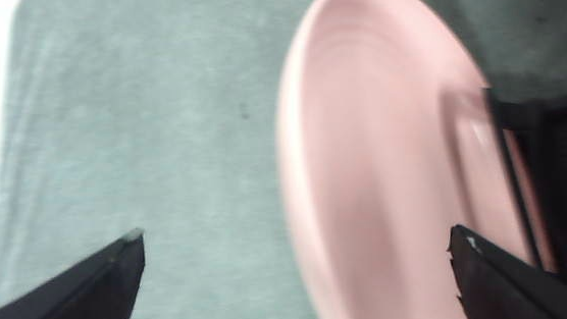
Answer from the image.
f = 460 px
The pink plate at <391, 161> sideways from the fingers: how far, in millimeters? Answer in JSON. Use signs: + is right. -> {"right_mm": 45}
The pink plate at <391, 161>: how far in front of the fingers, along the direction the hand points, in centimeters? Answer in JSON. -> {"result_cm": 10.4}
